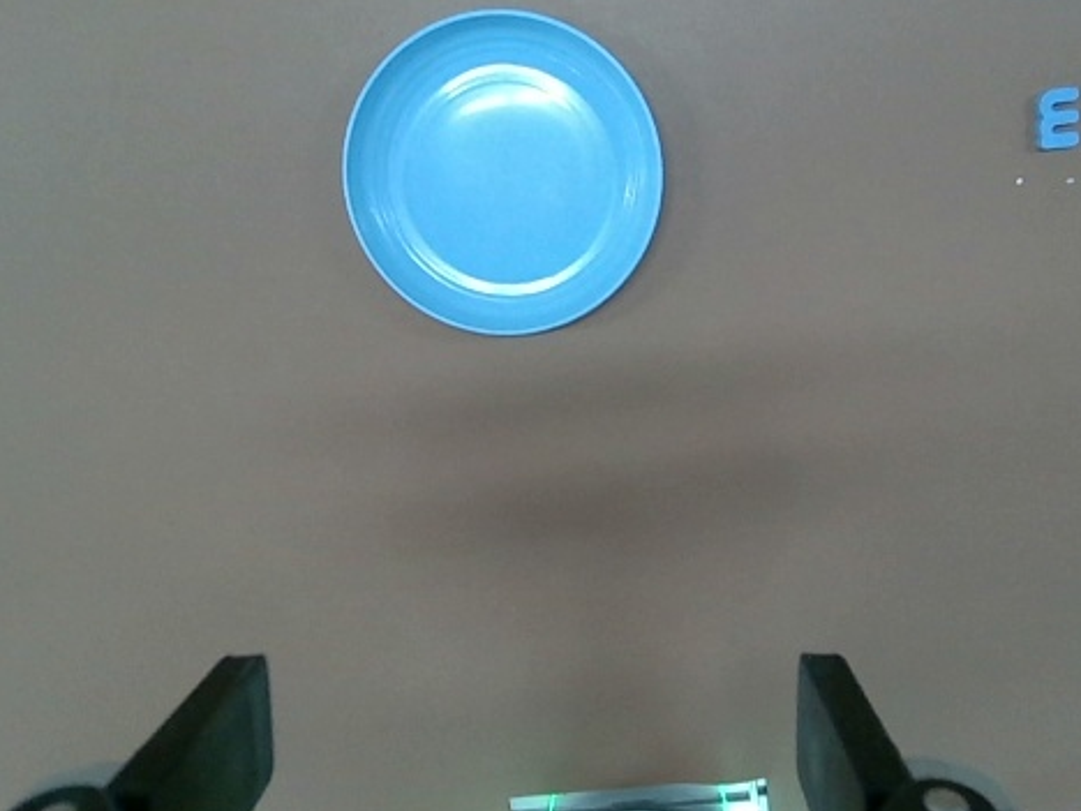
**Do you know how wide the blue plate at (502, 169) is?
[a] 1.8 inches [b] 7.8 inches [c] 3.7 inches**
[b]

